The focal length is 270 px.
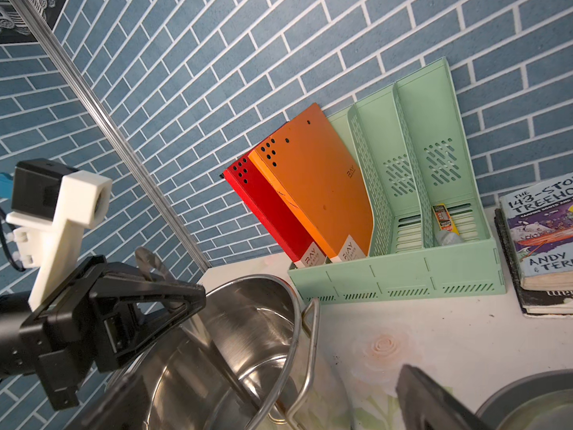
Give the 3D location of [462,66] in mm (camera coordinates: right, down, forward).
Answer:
(299, -238, 498)

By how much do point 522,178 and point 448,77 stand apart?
0.235 m

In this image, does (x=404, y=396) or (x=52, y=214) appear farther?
(x=52, y=214)

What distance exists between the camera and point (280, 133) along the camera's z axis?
45.4cm

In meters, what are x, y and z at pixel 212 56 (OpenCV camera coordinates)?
(-0.180, -0.351, 0.639)

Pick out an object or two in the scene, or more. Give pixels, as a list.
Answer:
- spoon [230,372]

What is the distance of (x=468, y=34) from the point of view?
475 mm

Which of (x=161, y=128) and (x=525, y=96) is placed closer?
(x=525, y=96)

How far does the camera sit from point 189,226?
97.9 centimetres

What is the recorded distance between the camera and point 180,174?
877 millimetres

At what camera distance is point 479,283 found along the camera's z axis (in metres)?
0.403

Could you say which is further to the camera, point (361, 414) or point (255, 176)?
point (255, 176)

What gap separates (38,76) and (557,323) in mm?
1209

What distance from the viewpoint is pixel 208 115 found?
73.0cm

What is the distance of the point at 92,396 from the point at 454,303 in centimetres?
47.2

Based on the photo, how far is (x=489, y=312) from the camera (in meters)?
0.385

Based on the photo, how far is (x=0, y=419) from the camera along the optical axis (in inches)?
19.70

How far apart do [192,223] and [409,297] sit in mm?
765
